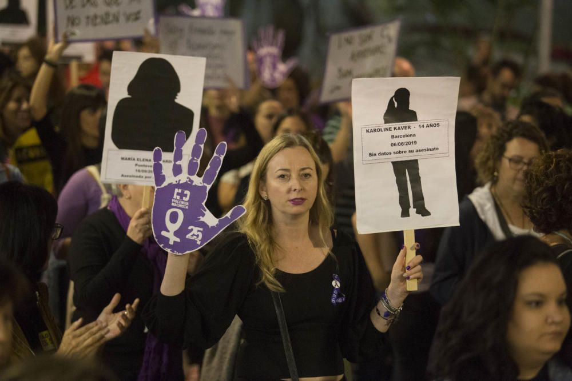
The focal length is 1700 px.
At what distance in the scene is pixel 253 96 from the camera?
19.1 meters

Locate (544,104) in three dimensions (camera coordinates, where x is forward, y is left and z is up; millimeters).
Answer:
(11687, -1778, 595)

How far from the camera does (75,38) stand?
1228 centimetres

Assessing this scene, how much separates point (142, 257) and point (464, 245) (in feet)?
6.29

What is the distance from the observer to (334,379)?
276 inches

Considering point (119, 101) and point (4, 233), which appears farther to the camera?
point (119, 101)

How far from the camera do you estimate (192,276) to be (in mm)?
7008

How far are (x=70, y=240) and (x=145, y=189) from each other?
2068mm

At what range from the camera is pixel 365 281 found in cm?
740

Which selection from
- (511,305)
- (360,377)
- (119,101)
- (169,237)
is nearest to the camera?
(511,305)

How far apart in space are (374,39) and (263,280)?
7137 mm

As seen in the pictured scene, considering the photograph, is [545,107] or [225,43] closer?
[545,107]

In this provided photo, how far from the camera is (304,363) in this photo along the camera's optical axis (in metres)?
6.90

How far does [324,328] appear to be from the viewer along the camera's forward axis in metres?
7.03

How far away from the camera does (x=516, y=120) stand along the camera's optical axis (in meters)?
10.00

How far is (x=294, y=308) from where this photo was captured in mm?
6934

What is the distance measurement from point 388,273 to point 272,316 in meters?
3.20

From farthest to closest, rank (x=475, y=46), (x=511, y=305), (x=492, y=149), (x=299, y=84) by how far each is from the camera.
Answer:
(x=475, y=46)
(x=299, y=84)
(x=492, y=149)
(x=511, y=305)

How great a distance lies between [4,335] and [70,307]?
412 centimetres

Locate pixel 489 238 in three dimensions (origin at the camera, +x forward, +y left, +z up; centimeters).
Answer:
(915, -110, -26)

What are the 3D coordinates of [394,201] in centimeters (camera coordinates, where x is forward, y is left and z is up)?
(743, -48, -5)

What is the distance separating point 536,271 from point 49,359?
197cm

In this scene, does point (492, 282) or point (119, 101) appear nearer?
point (492, 282)
